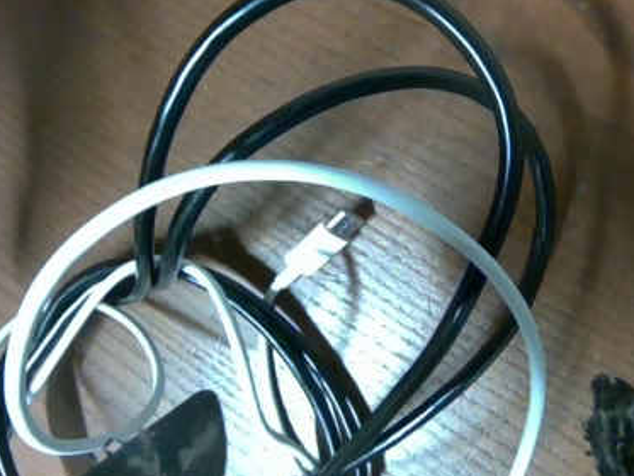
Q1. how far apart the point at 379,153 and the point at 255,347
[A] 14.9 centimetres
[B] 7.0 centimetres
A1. B

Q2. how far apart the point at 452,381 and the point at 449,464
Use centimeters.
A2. 2.8 centimetres

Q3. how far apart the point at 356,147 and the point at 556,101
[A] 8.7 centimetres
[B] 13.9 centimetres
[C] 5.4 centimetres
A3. C

